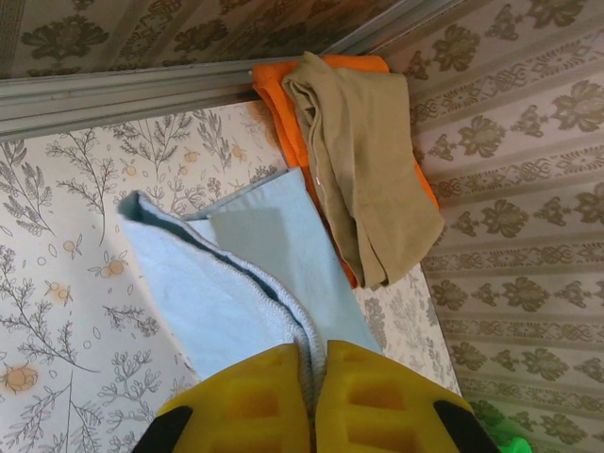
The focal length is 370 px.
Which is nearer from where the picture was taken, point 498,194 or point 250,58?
point 250,58

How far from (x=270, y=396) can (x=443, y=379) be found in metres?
0.747

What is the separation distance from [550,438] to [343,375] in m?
0.865

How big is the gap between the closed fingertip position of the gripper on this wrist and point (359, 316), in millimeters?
450

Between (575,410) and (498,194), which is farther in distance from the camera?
(575,410)

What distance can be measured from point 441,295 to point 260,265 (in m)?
0.449

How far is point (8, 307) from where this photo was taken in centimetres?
27.9

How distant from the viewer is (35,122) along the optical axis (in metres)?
0.307

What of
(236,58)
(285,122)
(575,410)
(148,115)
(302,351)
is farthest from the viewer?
(575,410)

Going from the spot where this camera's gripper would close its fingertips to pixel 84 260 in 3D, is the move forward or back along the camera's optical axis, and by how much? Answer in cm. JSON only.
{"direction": "forward", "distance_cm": 22.4}

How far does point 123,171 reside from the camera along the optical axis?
1.149 ft

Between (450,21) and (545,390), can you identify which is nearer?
(450,21)

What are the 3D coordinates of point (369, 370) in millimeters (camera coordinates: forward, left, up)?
(75, -13, -29)

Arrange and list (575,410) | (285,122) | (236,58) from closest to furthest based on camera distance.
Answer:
(285,122) < (236,58) < (575,410)

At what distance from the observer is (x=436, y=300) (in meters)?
0.748

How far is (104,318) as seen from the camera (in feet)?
1.059

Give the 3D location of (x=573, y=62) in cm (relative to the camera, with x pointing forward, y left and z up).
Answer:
(47.5, -35.0, 21.5)

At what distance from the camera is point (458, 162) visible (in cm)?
61.9

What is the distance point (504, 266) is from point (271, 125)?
0.465 meters

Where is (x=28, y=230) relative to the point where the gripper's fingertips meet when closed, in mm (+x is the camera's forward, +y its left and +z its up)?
(200, 225, 31)

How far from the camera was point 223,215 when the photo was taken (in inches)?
16.33

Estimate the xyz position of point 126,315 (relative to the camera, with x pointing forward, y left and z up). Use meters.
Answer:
(0.336, 0.164, -0.081)

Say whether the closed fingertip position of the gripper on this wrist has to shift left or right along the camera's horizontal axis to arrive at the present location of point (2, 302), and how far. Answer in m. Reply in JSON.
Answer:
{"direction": "left", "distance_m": 0.232}

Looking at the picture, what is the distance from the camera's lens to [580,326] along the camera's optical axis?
0.590 meters

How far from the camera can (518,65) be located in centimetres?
51.4

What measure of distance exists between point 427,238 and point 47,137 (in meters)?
0.490

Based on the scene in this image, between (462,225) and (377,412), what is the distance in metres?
0.654
